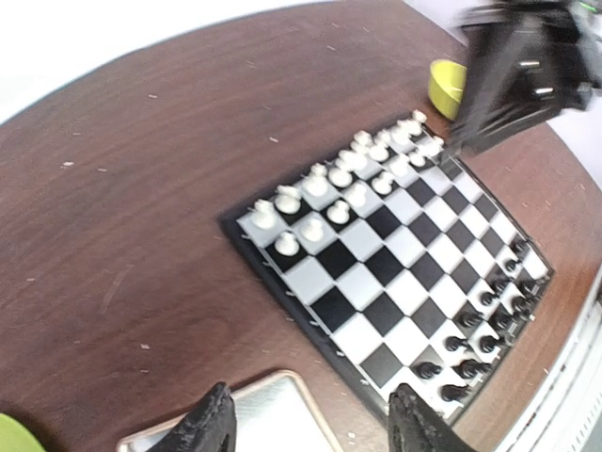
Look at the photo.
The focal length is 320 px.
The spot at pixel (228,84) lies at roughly 378 millimetres from the camera.
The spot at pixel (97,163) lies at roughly 302 millimetres from the camera.
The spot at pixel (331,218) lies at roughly 295 millimetres from the camera.
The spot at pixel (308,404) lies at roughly 234 millimetres from the camera.
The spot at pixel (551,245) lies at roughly 352 millimetres from the camera.
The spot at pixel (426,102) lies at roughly 422 millimetres from the camera.
